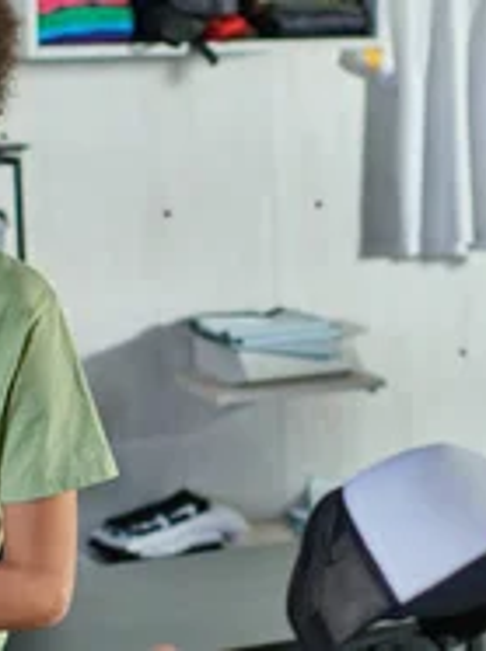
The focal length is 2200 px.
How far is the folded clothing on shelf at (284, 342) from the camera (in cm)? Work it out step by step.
Edges: (190, 342), (364, 331)
Actual size ≈ 34.3 cm
Apparent size = sqrt((364 - 190)^2 + (342 - 331)^2) = 174 px
Distance = focal length * actual size / apparent size = 2200 * 34.3 / 174 = 433.7 cm
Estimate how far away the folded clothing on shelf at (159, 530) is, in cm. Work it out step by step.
Edges: (86, 544), (247, 519)
Actual size ≈ 32.3 cm
Apparent size = sqrt((247 - 86)^2 + (544 - 519)^2) = 163 px
Distance = focal length * actual size / apparent size = 2200 * 32.3 / 163 = 436.0 cm
